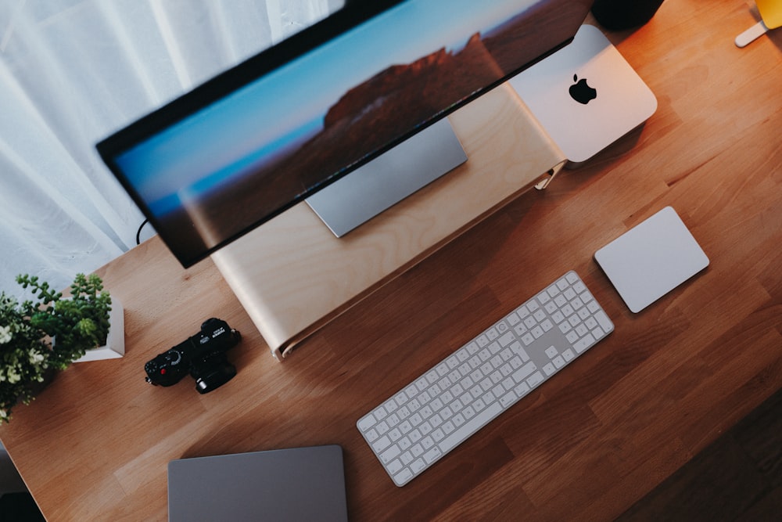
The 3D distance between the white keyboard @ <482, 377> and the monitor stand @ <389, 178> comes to 1.1 feet.
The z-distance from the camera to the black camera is 4.0 feet.
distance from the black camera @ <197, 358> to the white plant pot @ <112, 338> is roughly 0.4 feet
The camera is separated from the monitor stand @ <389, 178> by 4.0 feet.
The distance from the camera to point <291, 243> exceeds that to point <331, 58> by 0.9 feet.
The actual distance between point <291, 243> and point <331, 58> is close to 1.1 feet.
